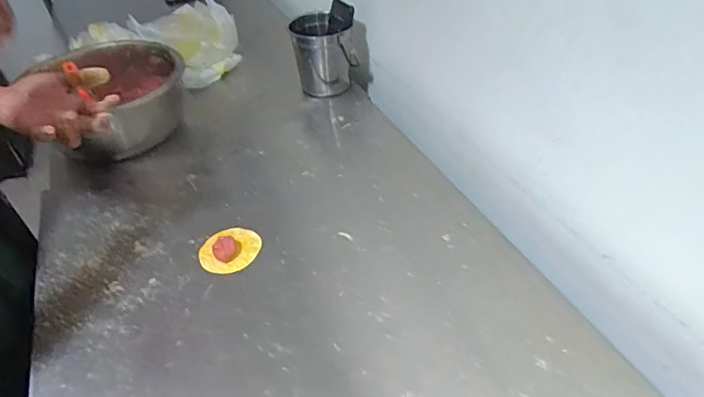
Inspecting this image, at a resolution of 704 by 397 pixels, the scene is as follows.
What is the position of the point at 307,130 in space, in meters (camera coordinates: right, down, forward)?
(-0.081, -0.126, 0.898)

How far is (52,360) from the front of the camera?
0.578 meters

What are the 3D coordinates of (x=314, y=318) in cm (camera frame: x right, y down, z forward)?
(-4.5, 14.7, 59.7)

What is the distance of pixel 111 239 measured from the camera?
0.736 metres

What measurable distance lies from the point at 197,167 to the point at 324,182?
0.232m

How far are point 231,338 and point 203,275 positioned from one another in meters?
0.114

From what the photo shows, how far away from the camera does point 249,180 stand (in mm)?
822

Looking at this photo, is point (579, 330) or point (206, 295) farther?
point (206, 295)

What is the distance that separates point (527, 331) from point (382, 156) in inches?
15.20

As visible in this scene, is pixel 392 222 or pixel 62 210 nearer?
pixel 392 222

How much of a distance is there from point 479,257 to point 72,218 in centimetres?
63.6

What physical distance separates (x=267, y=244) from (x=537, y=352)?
15.09 inches

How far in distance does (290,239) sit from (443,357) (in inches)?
11.14

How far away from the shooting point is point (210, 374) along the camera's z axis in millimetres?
555

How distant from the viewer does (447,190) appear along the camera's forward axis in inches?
28.71

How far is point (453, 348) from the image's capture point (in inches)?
21.71

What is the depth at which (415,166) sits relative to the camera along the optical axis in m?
0.784

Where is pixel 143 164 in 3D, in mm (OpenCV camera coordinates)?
(-373, -62, 879)

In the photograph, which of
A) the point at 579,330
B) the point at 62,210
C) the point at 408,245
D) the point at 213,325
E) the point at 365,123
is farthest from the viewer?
the point at 365,123

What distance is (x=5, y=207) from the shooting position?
0.767 m

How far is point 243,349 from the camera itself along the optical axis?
0.574 metres

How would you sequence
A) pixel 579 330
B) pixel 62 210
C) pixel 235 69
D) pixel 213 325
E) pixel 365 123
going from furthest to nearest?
1. pixel 235 69
2. pixel 365 123
3. pixel 62 210
4. pixel 213 325
5. pixel 579 330

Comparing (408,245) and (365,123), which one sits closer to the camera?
(408,245)
